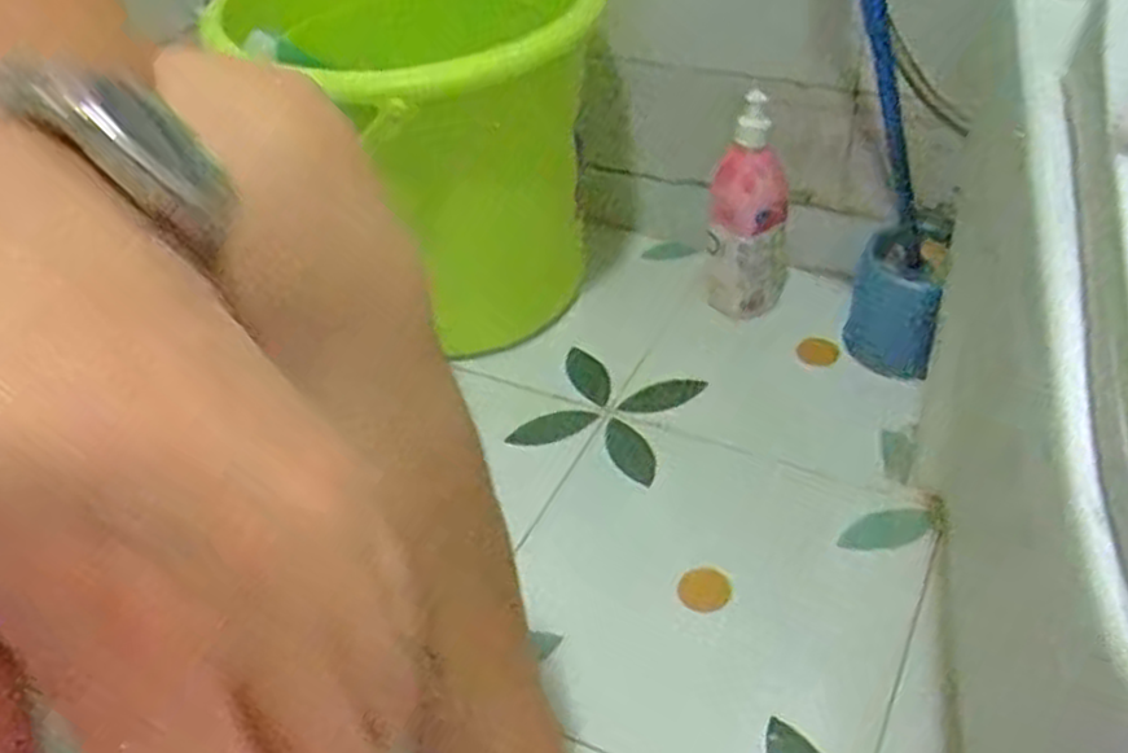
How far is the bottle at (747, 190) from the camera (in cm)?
90.8
